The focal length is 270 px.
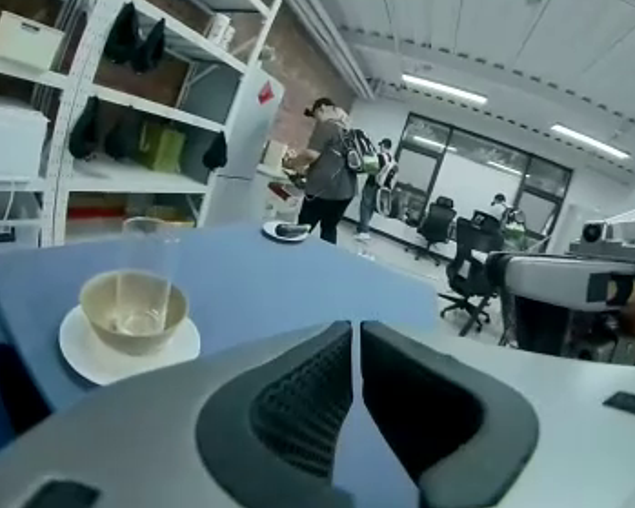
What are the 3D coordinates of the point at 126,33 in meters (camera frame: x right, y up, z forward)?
(-0.831, 0.839, 0.792)

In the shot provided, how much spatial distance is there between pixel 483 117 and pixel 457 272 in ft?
11.445

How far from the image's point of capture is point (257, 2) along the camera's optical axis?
1251 mm

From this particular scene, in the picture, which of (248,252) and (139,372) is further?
(248,252)

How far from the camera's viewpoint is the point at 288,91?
3.012 meters

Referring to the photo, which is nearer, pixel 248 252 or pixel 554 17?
pixel 248 252

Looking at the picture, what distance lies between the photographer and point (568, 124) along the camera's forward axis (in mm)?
2763

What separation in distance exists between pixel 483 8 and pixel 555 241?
4298 millimetres

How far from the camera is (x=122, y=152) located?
1092 millimetres

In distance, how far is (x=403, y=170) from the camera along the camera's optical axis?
481.1cm

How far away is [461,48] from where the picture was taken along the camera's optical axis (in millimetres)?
2374

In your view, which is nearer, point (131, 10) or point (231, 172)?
point (131, 10)

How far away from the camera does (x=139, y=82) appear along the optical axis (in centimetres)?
148.9

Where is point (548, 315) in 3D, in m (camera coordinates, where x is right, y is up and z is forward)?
(0.166, -0.055, 0.166)

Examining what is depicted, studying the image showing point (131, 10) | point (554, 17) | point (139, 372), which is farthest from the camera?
point (554, 17)

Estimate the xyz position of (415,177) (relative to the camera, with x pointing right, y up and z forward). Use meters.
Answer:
(1.831, 1.387, 4.756)

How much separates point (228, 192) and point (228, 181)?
0.093 metres

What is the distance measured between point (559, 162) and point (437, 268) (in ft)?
10.196

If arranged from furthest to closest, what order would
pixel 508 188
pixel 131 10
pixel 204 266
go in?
pixel 508 188 > pixel 131 10 > pixel 204 266

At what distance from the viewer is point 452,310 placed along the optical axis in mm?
2652

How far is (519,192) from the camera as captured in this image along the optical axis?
13.608 ft

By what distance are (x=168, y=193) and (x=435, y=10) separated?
119.85 inches

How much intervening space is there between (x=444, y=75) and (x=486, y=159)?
74.38 inches
